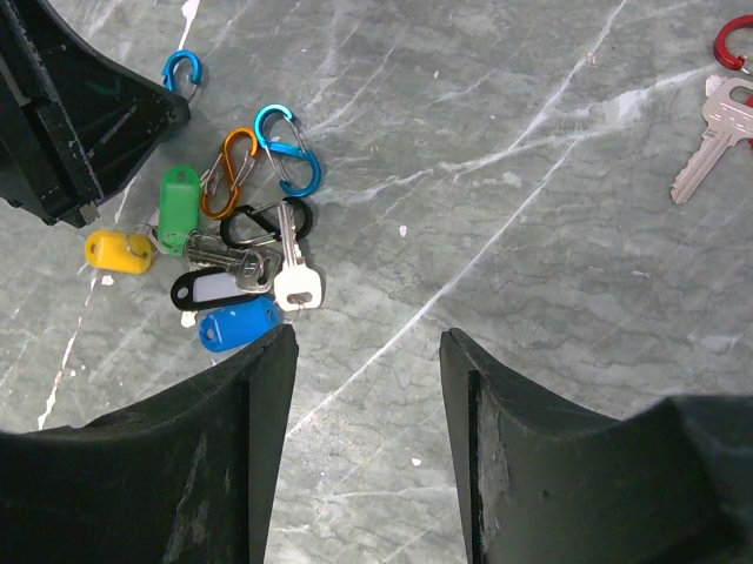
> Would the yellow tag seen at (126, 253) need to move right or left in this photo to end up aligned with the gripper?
Right
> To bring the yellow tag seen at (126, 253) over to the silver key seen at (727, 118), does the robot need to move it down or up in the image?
Up
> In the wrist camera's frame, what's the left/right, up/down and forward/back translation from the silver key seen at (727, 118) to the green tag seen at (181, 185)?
Left by 24.6 cm; down by 1.3 cm; forward by 6.6 cm
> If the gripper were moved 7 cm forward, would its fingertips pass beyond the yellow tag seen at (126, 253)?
No
